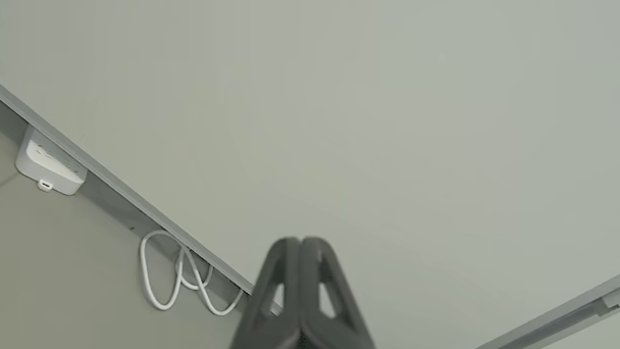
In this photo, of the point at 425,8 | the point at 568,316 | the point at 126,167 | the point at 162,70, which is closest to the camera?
the point at 425,8

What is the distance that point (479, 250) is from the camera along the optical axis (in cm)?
77.0

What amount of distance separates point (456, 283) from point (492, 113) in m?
0.293

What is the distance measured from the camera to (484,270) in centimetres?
78.9

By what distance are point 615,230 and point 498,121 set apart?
26.7 centimetres

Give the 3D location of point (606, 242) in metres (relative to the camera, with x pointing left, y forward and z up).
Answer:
(-0.456, 0.749, -0.104)

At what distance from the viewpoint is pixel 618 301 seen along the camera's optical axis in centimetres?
80.3

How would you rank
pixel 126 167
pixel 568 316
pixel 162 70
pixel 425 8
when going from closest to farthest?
pixel 425 8 < pixel 162 70 < pixel 126 167 < pixel 568 316

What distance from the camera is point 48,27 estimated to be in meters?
0.656

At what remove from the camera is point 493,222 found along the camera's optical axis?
745mm

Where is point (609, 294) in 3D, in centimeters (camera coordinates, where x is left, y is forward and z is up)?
(-49.6, 79.8, -19.7)

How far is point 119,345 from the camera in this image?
66.8 centimetres

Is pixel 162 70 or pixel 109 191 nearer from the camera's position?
pixel 162 70

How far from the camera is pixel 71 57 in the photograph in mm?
673

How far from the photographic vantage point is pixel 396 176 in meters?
0.719

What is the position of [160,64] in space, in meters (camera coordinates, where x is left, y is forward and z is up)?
(0.194, 0.669, 0.143)

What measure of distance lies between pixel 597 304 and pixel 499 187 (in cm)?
30.3

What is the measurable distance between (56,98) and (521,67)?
2.035ft

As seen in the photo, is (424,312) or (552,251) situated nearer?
(552,251)

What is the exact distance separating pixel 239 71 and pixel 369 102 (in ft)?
0.576

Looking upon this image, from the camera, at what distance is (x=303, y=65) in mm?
656

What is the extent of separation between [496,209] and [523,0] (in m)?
0.291

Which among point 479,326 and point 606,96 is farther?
point 479,326
